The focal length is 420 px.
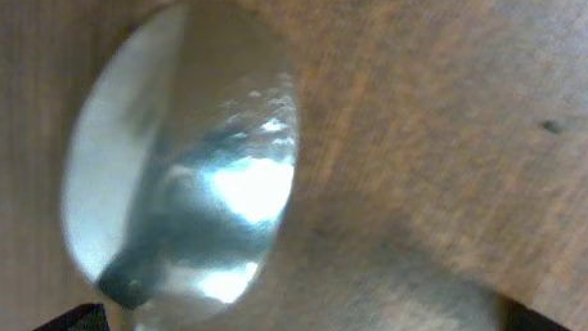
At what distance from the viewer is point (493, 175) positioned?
80mm

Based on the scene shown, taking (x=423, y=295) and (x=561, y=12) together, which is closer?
(x=561, y=12)

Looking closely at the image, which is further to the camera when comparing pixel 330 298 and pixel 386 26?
pixel 330 298

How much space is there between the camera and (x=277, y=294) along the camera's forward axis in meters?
0.099

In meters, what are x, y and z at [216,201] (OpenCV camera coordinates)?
(-0.015, 0.007, 0.082)

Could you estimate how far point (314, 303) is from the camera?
9.8 cm

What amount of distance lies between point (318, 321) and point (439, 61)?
0.065 metres

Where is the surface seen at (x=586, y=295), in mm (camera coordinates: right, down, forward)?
(63, 28, 87)

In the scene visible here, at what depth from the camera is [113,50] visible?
0.270 ft

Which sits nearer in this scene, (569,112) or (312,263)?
(569,112)

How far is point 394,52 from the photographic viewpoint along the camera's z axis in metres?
0.075

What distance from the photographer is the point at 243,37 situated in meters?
0.076

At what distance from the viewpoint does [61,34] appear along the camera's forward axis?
8.3 cm

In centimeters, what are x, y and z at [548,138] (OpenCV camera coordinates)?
(4.7, -0.5, 7.6)

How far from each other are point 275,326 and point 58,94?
0.237 feet

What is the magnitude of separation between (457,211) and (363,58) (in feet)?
0.120

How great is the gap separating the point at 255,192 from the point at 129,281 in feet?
0.105

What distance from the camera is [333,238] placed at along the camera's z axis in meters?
0.091

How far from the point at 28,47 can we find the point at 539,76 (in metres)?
0.098

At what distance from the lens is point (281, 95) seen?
0.080m

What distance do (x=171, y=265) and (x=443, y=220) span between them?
5.6 cm
